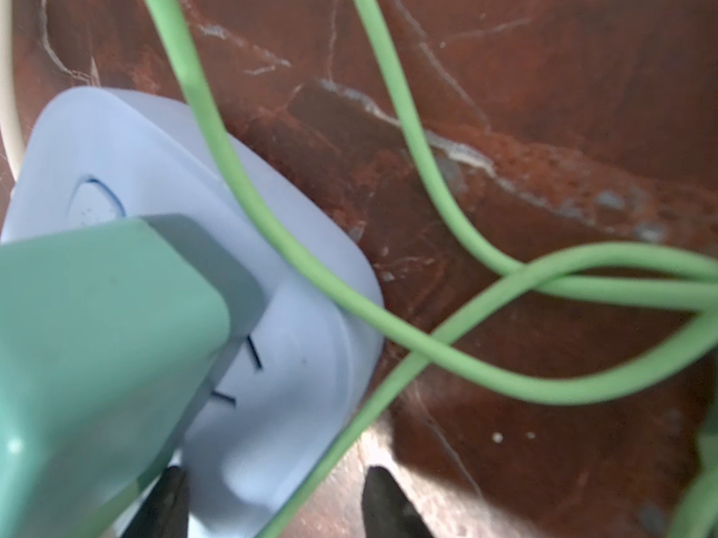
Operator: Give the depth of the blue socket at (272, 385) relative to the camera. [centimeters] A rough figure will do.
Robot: It's roughly 8 cm from the lens.
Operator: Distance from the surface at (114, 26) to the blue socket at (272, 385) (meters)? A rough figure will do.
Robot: ~0.11 m
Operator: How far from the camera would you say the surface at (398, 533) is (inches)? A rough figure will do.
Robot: Approximately 3 in.
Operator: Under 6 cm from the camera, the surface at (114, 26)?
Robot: no
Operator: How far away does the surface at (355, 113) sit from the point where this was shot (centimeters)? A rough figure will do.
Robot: Somewhere near 10 cm.
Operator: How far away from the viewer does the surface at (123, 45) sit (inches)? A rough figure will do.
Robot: I'd say 5 in.
